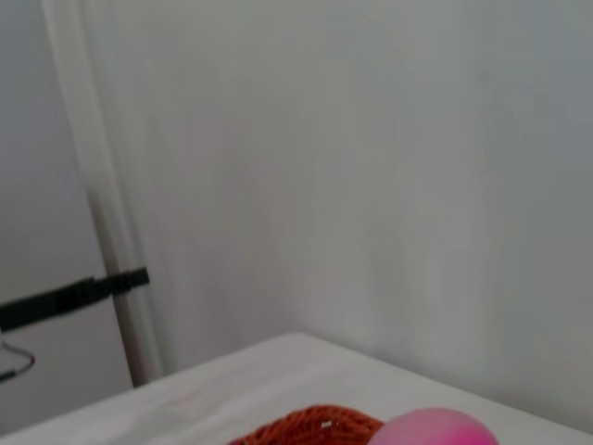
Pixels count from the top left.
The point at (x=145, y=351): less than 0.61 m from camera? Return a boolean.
false
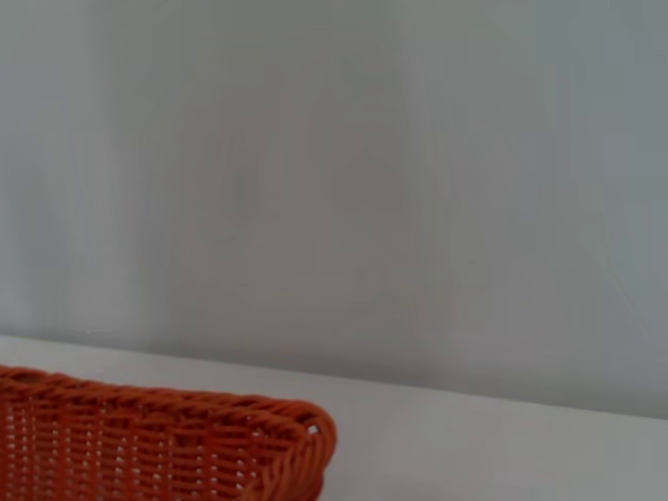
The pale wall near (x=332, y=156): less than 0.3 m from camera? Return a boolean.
false
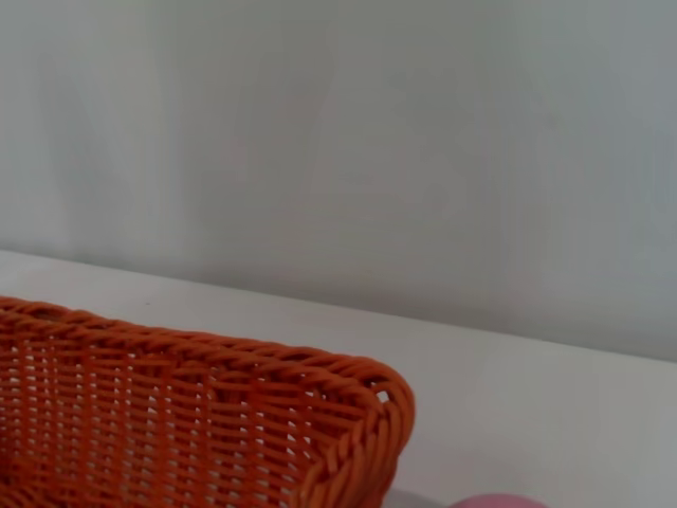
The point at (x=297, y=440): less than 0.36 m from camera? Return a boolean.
true
